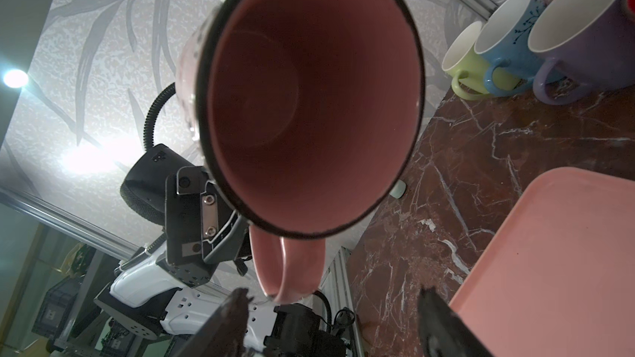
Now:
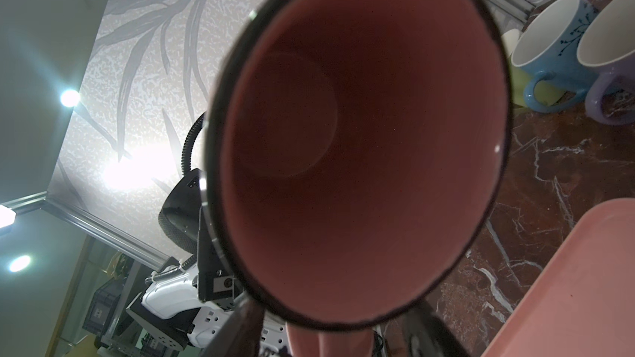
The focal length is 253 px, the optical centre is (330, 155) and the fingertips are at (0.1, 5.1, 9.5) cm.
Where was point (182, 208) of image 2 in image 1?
[146, 182]
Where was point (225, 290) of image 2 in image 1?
[194, 255]
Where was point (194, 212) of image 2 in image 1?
[159, 185]
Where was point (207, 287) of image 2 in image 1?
[176, 252]
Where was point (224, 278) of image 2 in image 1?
[193, 244]
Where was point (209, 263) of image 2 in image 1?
[178, 229]
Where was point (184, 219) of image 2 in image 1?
[147, 193]
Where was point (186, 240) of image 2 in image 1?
[151, 210]
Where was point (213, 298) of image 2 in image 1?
[182, 262]
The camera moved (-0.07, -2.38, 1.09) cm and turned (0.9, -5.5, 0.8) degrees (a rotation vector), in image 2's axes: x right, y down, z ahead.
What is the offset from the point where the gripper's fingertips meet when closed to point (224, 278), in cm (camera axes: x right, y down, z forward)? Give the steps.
Same point in image 1: (193, 244)
Lens distortion: small, but non-square pixels can throw off triangulation
Depth by eye ≈ 17.8 cm
Right of the camera ≈ -7.4 cm
Down from the camera ≈ 8.1 cm
Offset = (right, down, depth) - fingertips = (-7.4, 8.1, 17.8) - (0.1, 5.1, 9.5) = (-7.5, 3.0, 8.3) cm
Between the fingers? no
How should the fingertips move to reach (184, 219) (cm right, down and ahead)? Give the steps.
Same point in image 1: (147, 193)
Lens distortion: small, but non-square pixels can throw off triangulation
Depth by eye ≈ 23.5 cm
Right of the camera ≈ -13.6 cm
Down from the camera ≈ 5.6 cm
Offset = (right, down, depth) - fingertips = (-13.6, 5.6, 23.5) - (0.1, 5.1, 9.5) = (-13.7, 0.5, 14.0) cm
Between the fingers? no
